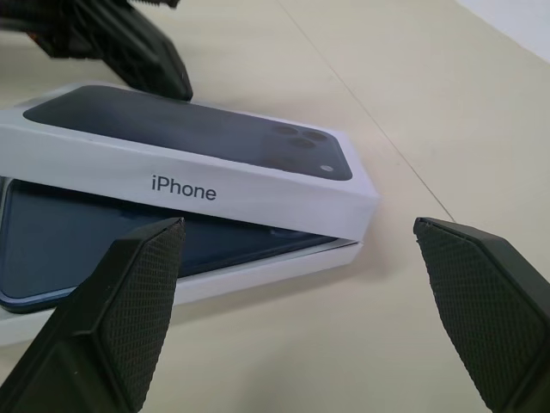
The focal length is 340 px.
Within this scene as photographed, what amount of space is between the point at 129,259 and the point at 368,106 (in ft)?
0.93

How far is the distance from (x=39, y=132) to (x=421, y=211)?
216mm

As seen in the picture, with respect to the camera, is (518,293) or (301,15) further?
(301,15)

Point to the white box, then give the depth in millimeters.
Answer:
[259, 269], 159 millimeters

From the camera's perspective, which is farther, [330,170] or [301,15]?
[301,15]

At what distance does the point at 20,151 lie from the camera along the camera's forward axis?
0.12 metres

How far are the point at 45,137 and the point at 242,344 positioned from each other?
0.12 metres

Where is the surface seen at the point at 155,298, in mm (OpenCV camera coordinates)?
(-26, 21, 77)

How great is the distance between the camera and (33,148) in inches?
4.89

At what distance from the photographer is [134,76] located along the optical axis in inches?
7.05

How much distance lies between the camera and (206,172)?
0.13m

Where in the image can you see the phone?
(78,242)

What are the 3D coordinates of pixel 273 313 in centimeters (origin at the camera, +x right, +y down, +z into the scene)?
(0.2, 5.2, 16.2)

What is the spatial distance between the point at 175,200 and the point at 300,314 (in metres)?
0.08

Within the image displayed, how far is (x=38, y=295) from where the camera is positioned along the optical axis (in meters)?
0.12

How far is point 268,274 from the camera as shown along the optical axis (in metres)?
0.16

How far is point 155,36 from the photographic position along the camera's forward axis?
0.17 meters

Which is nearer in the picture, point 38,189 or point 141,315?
point 141,315

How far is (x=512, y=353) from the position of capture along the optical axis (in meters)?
0.06
